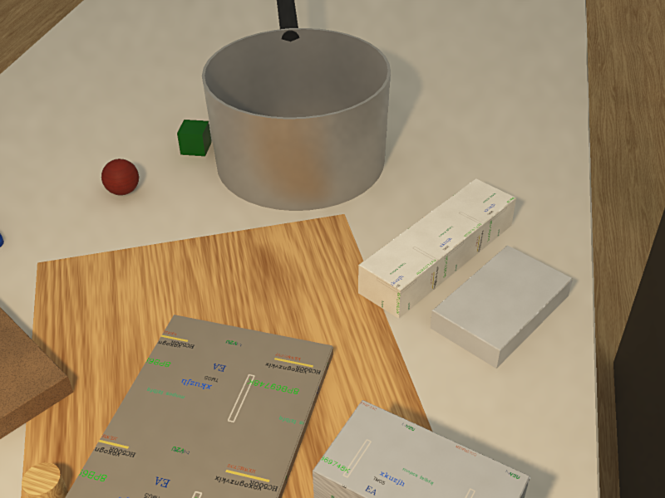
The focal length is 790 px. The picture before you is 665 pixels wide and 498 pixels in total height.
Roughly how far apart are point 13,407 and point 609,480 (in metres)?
1.257

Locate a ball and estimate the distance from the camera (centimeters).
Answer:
(120, 177), 83.6 centimeters

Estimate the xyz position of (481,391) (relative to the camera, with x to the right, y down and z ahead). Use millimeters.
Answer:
(123, 118, 651)

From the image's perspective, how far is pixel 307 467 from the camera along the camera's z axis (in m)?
0.598

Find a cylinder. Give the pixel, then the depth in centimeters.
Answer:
[44, 481], 56.5 centimeters

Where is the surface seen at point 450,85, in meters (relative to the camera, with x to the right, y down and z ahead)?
(0.156, -0.216, 1.038)

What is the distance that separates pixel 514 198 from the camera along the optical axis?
0.788 m

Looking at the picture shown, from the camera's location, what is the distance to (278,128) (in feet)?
2.525

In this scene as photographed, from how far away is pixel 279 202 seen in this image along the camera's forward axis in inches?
32.79

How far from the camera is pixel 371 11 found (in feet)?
3.985

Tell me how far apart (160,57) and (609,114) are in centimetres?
185.5

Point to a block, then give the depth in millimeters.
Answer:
(194,138), 904 millimeters

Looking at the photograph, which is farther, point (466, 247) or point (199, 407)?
point (466, 247)

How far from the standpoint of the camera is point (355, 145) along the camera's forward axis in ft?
2.650

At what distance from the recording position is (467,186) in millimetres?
805

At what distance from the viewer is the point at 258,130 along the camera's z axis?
778mm

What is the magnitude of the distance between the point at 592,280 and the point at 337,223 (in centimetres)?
25.8

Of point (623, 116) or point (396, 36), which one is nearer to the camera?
point (396, 36)

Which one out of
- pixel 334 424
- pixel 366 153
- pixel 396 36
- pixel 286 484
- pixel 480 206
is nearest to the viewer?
pixel 286 484

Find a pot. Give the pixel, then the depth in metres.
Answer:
(298, 88), 0.958 metres

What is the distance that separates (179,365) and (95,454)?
10.1cm
